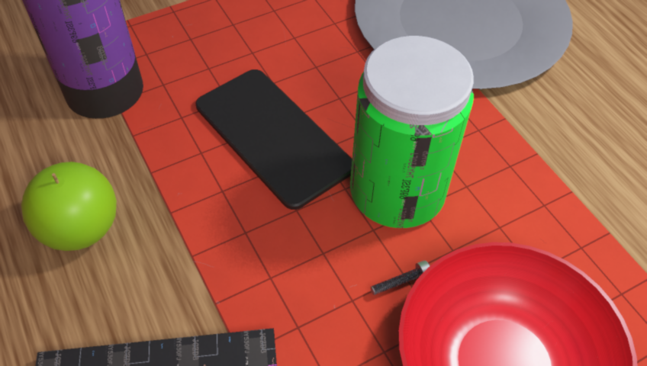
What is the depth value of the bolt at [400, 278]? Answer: 544 mm
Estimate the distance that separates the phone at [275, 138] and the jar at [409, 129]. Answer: 185 mm
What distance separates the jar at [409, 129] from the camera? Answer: 478 mm
